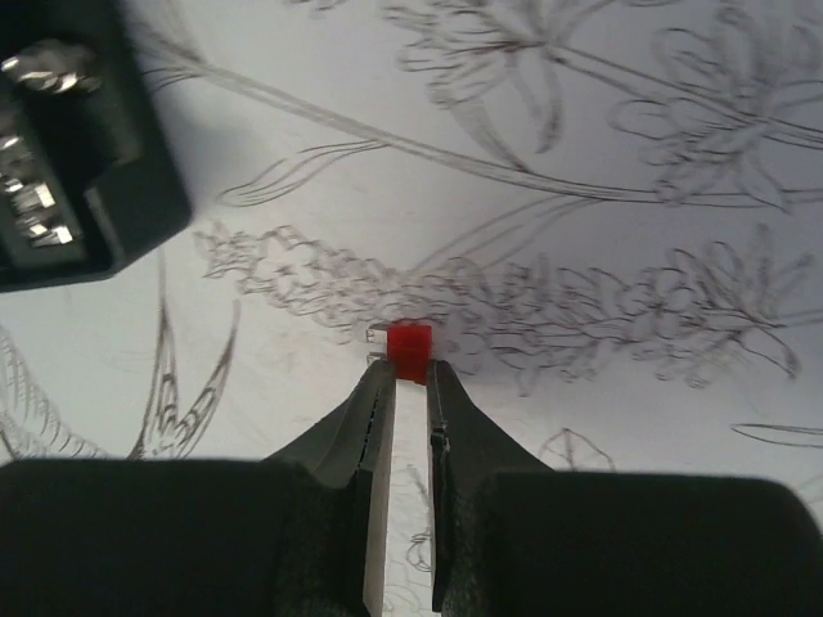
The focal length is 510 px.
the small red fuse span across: 0.013 m
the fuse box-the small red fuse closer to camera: the fuse box
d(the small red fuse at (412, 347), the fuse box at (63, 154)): 0.095 m
